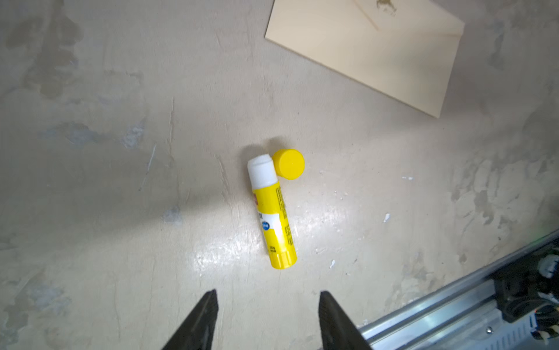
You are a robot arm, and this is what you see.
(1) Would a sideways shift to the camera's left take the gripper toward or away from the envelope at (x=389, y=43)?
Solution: Away from.
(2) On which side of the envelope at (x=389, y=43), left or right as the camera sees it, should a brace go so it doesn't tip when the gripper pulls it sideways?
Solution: Left.
